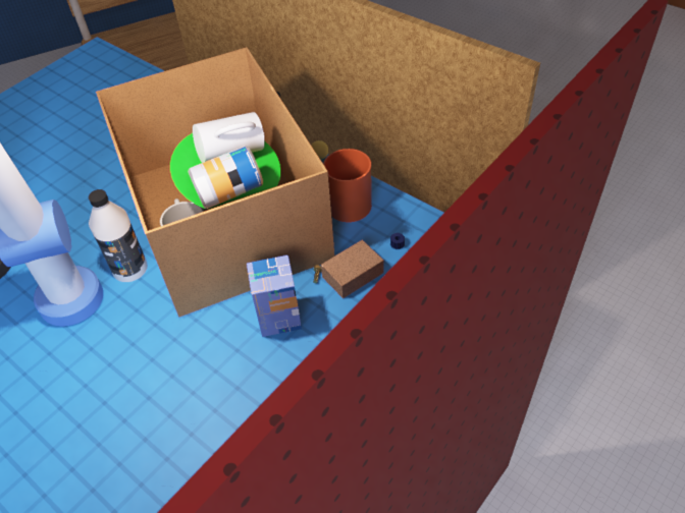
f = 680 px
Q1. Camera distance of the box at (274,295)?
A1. 3.5 ft

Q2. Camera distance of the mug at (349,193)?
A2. 4.1 ft

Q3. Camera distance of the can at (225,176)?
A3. 3.7 ft

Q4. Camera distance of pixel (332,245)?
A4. 4.0 ft

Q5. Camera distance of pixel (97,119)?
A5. 5.1 ft

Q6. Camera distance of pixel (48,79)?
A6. 5.5 ft

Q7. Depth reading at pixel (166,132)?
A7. 4.5 ft

